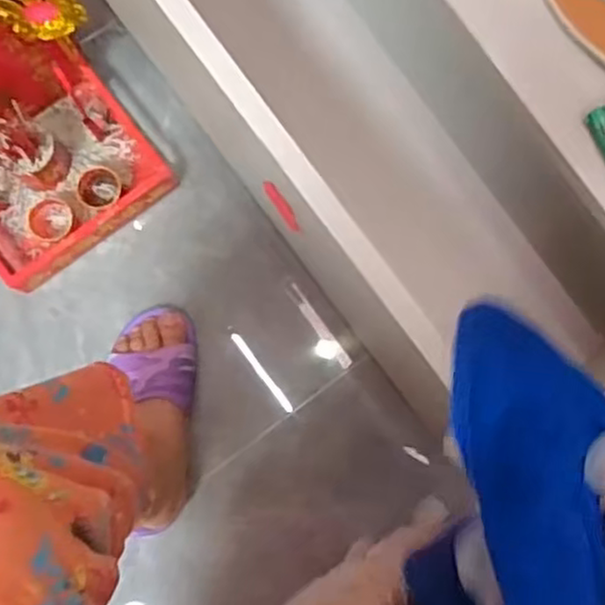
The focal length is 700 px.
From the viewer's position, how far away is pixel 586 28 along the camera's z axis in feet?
1.52

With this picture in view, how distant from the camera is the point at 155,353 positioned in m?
0.75

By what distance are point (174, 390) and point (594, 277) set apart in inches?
17.33

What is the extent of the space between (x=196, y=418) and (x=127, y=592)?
19.3 centimetres

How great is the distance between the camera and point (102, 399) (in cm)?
57.1

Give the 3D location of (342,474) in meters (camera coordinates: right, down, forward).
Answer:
(0.048, 0.190, 0.771)

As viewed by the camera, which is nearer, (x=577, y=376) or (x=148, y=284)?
(x=577, y=376)

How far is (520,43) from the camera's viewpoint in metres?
0.47

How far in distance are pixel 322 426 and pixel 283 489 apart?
81 millimetres

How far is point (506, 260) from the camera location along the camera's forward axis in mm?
642

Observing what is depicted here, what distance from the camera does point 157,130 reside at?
84.6 cm

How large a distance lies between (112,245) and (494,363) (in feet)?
2.04

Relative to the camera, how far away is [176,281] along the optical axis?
803 mm

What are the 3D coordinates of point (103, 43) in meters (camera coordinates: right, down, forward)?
(-0.225, -0.298, 0.852)

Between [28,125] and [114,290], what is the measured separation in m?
0.19

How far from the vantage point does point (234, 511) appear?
2.537ft

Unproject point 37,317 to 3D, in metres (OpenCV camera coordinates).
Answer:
(-0.282, 0.018, 0.799)

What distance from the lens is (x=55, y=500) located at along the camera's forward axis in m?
0.38

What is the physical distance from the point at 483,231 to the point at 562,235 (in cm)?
10.2
